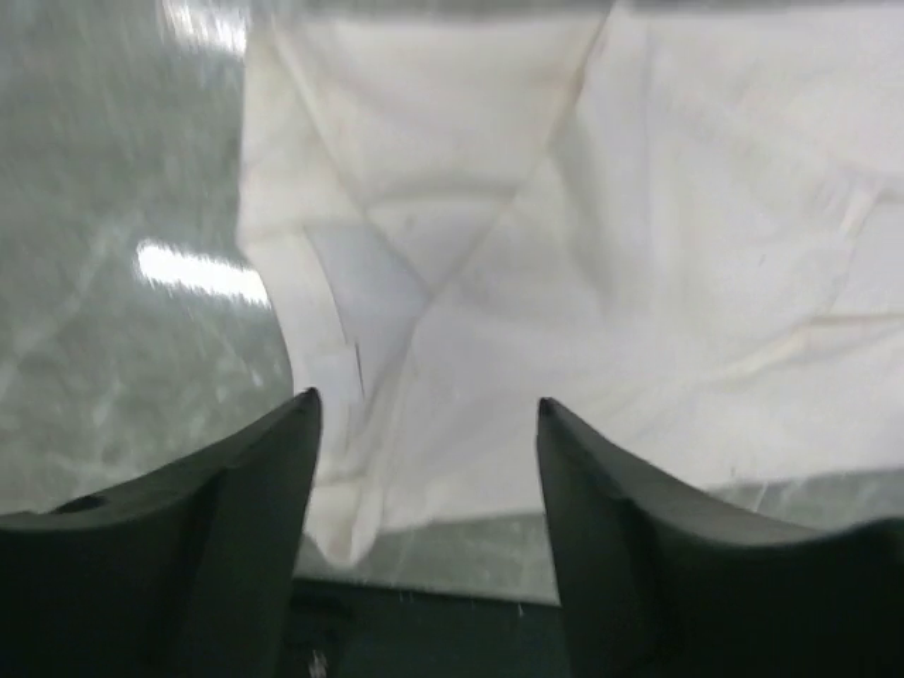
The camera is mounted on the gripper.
[request] tcp to the cloth located at (629,215) along the approach axis, how far
A. 15.2 centimetres B. 70.9 centimetres C. 32.8 centimetres D. 153.4 centimetres
[reply] A.
[request] The cloth located at (629,215) is on the left or the right of the end effector?
A. right B. left
[reply] A.
